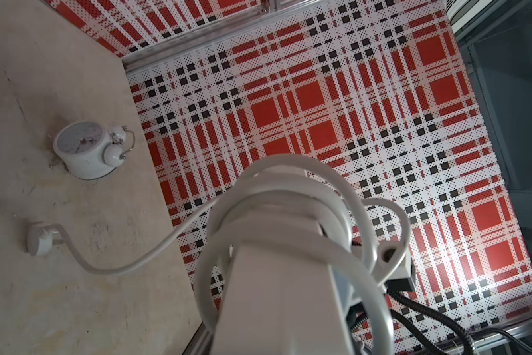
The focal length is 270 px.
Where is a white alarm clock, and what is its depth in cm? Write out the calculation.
Location: (90, 150)
Edges: (88, 179), (96, 123)
Apparent span = √((96 - 88)² + (179 - 123)²) = 57 px
Actual span ≈ 8.4 cm
Distance = focal length · actual span / apparent span = 270 · 8.4 / 57 = 39.8 cm
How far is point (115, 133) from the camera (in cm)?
44.1
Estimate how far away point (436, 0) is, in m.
0.793
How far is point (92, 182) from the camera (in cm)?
48.7
